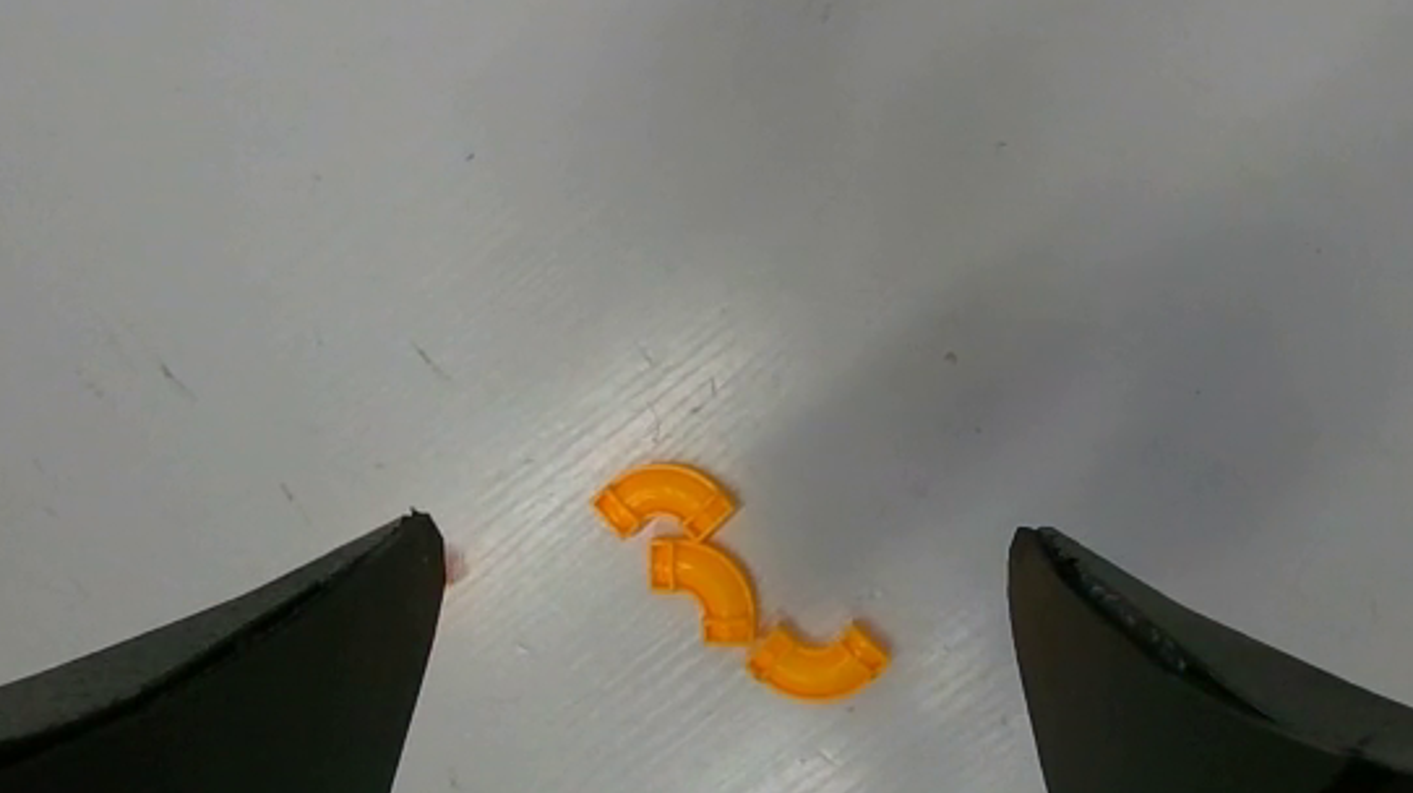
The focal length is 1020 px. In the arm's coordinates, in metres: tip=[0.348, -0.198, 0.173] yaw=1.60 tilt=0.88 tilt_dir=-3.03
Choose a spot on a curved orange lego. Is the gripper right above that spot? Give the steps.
Curved orange lego: pixel (689, 567)
Going straight down, the gripper lands at: (801, 477)
Offset right in the picture ≈ -0.033 m
Offset up in the picture ≈ -0.027 m
Picture right, in the arm's axes = (cos(yaw), sin(yaw)) = (cos(1.60), sin(1.60)) = (-0.029, 1.000)
Picture up, in the arm's axes = (-sin(yaw), cos(yaw)) = (-1.000, -0.029)
Move = offset right * picture right + offset up * picture up = -0.033 * (-0.029, 1.000) + (-0.027) * (-1.000, -0.029) = (0.028, -0.032) m
Target = tip + move = (0.348, -0.198) + (0.028, -0.032) = (0.376, -0.230) m
Length of the move = sqrt(0.028^2 + (-0.032)^2) = 0.043 m
Lined up (within 0.02 m)? 0.043 >= 0.02, so no
